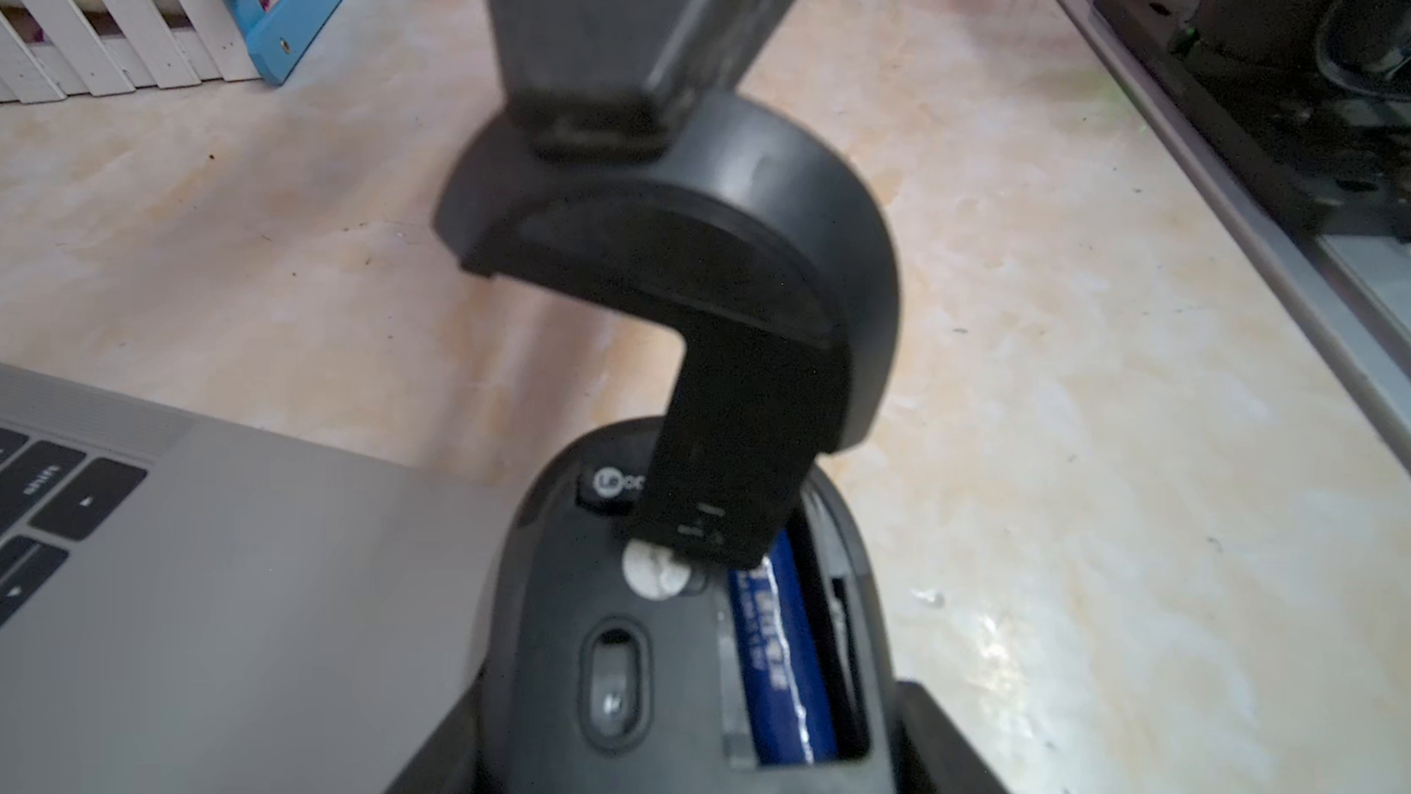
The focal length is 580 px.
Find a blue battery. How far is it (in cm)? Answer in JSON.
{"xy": [788, 707], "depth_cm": 7.5}
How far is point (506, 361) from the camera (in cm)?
15.7
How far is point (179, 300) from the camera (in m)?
0.179
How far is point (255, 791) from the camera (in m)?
0.089
